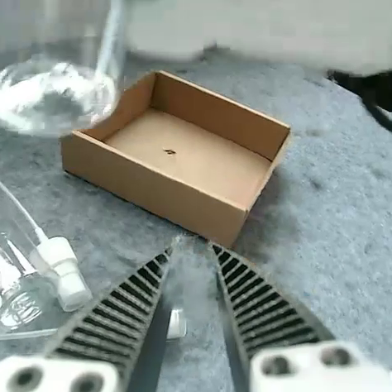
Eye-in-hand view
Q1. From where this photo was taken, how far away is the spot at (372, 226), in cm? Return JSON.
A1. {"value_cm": 34.4}

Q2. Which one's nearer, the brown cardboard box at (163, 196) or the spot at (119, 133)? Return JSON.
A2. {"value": "brown cardboard box at (163, 196)"}

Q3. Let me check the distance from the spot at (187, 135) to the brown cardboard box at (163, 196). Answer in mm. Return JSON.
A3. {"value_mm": 134}

